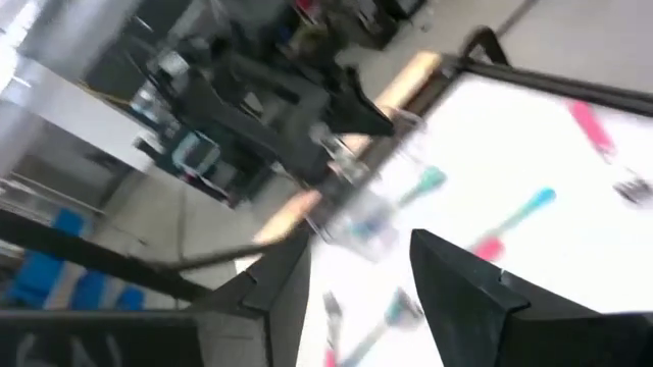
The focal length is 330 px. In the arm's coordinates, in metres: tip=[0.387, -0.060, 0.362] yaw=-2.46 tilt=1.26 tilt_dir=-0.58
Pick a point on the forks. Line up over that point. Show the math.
Forks: at (515, 219)
Spot straight below the gripper: below the image
Offset right in the image ≈ -0.001 m
Offset up in the image ≈ 0.220 m
Image right, in the arm's axes = (cos(yaw), sin(yaw)) = (cos(-2.46), sin(-2.46)) = (-0.777, -0.630)
Image up, in the arm's axes = (-sin(yaw), cos(yaw)) = (0.630, -0.777)
Move = offset right · image right + offset up · image up = -0.001 · (-0.777, -0.630) + 0.220 · (0.630, -0.777) = (0.139, -0.170) m
Target = tip + move = (0.387, -0.060) + (0.139, -0.170) = (0.526, -0.230) m
Length of the move = √(0.139² + (-0.170)²) = 0.220 m
Lined up already (within 0.02 m)? 0.220 ≥ 0.02, so no
